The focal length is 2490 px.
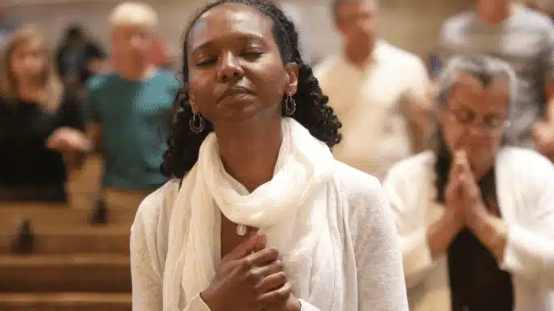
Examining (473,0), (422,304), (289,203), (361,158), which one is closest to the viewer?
(289,203)

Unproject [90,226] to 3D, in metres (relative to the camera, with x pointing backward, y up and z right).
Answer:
(-11.55, -0.33, -0.86)

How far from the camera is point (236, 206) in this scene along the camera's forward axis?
3776 mm

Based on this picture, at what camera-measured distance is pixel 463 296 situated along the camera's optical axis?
21.6 ft

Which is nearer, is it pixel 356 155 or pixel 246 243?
pixel 246 243

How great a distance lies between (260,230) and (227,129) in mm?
168

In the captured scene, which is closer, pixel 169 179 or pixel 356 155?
pixel 169 179

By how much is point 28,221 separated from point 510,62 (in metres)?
2.31

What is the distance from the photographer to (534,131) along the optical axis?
32.6ft

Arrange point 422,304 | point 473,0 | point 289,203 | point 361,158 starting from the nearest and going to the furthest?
point 289,203, point 422,304, point 361,158, point 473,0

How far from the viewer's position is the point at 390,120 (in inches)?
402

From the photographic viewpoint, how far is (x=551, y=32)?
10.2 metres

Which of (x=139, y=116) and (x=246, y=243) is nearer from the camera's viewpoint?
(x=246, y=243)

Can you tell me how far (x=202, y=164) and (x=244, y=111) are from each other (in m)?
0.17

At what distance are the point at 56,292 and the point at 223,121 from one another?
19.2 ft

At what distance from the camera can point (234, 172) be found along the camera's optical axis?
393 centimetres

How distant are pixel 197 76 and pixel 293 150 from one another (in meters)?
0.20

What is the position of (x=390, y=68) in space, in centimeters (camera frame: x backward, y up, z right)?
(-1030, 36, 47)

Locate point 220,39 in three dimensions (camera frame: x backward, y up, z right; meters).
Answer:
(-3.80, 0.18, -0.09)

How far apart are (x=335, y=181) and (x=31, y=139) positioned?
763 cm

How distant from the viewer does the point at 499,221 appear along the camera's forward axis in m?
6.46

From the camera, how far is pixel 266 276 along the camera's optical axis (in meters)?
3.76

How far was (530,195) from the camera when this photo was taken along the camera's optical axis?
6.58 metres
